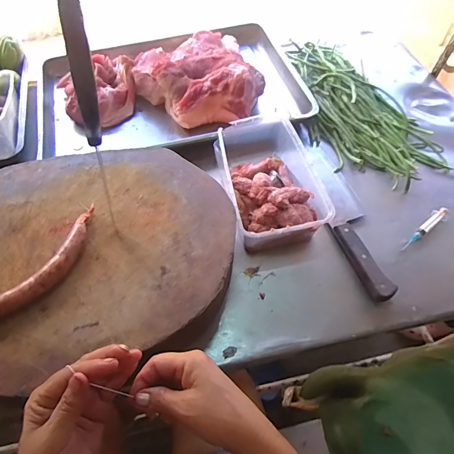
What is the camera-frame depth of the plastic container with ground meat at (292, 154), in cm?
63.3
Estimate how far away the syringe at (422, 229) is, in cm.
60.1
